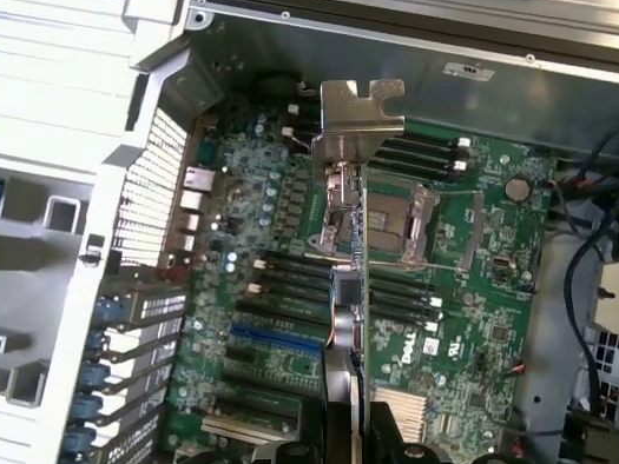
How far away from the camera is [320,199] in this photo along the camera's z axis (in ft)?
1.325

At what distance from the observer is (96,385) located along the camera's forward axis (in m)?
0.286

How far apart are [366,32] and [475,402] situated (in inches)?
11.57

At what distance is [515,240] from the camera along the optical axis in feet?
1.262

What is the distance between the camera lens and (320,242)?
1.306 feet

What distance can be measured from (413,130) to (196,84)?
0.187 meters

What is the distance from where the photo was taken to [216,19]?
10.71 inches

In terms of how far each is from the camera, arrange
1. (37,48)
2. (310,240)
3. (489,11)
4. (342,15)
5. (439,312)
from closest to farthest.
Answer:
(342,15) < (439,312) < (310,240) < (489,11) < (37,48)

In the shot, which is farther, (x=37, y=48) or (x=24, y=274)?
(x=37, y=48)

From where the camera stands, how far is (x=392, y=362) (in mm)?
384

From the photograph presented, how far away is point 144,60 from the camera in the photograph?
10.74 inches

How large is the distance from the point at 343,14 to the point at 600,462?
0.318 meters

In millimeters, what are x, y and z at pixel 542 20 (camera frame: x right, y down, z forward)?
(213, -193, 422)

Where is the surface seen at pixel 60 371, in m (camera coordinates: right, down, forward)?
(-0.137, 0.077, 0.251)

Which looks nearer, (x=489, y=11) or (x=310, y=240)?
(x=310, y=240)

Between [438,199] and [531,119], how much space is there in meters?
0.094

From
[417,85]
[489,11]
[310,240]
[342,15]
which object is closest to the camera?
[342,15]

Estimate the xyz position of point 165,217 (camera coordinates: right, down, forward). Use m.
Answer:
(-0.114, -0.012, 0.367)

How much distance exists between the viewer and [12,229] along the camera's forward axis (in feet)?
1.437

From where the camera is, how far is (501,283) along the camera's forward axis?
380 millimetres

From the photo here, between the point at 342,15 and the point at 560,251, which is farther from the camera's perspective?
the point at 560,251

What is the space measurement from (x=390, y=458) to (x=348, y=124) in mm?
85

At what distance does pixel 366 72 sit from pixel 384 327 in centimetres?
20.3
